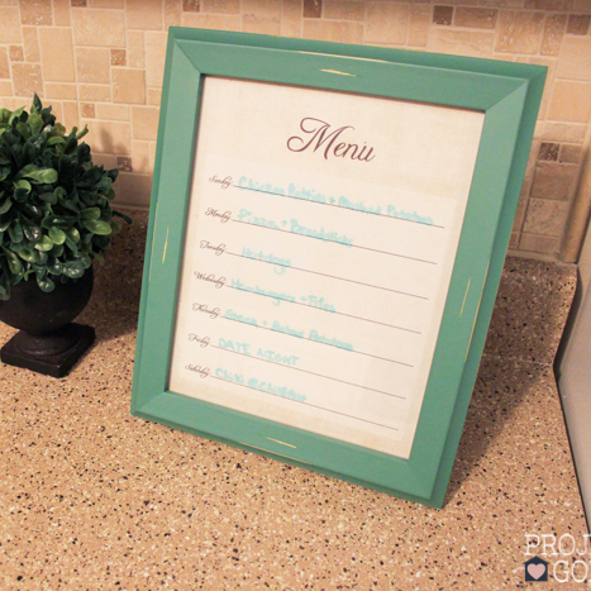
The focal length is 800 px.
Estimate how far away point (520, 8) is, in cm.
58.7
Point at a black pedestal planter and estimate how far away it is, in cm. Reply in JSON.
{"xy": [43, 324], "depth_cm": 64.8}
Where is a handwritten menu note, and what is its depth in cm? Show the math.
Pixel: (320, 255)
Edges: (298, 425), (335, 72)
Size in the image = √((335 − 298)² + (425 − 72)²) = 355 px
Actual size ≈ 24.0 cm
Distance from the camera = focal length × actual size / size in the image = 800 × 24.0 / 355 = 54.1 cm
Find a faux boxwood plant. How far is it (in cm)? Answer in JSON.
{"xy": [10, 201], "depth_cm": 58.6}
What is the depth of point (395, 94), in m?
0.496
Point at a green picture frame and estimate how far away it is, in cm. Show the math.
Pixel: (468, 267)
Edges: (313, 468), (362, 47)
Size in the image = √((362 − 313)² + (468 − 47)²) = 424 px
Actual size ≈ 27.8 cm
Distance from the camera = focal length × actual size / size in the image = 800 × 27.8 / 424 = 52.5 cm
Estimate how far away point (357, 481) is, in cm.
56.1
